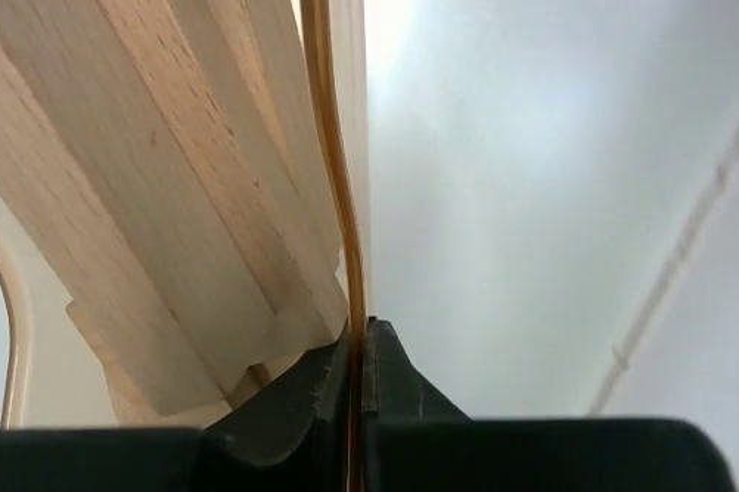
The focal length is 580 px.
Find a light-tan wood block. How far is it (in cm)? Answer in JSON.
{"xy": [18, 56], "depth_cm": 8.1}
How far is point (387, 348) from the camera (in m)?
0.12
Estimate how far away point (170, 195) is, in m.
0.10
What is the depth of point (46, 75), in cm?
8.5
